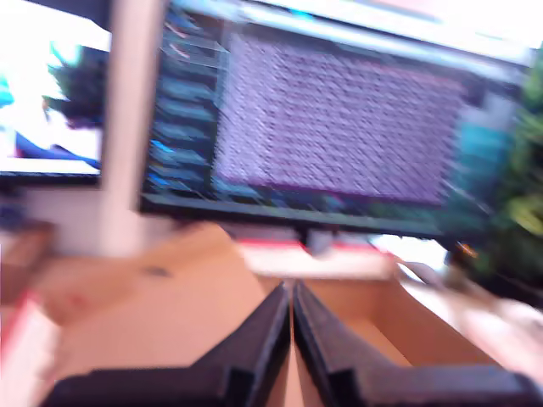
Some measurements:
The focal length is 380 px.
| the spot at <226, 292> distance to camera (cm) | 35.3 |
| camera-to-spot at <231, 46> distance (cm) | 48.3 |
| distance the spot at <389, 93> to the spot at <95, 270> (cm) | 44.4 |
| closer: the spot at <389, 93> or the spot at <95, 270> | spot at <95, 270> |
